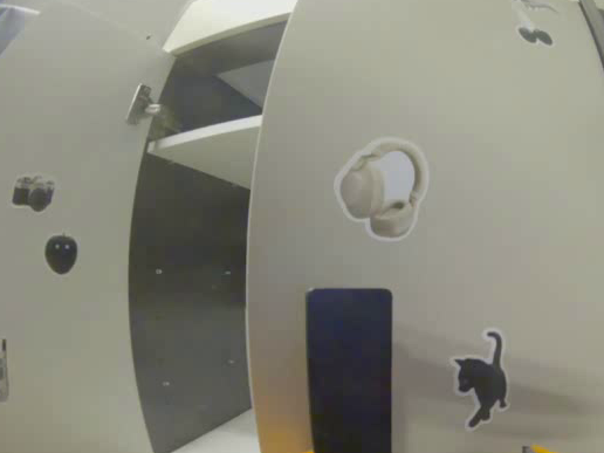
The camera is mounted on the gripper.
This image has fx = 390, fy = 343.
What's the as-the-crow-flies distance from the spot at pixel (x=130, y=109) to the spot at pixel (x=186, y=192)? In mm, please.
159 millimeters.

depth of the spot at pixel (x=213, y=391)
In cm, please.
49.4 centimeters.

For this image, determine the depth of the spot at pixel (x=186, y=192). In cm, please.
50.5 centimeters.

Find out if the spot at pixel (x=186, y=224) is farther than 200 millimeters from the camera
Yes.

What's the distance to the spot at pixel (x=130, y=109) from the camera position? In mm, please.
400 millimeters.

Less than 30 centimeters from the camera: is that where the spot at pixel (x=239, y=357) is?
No.

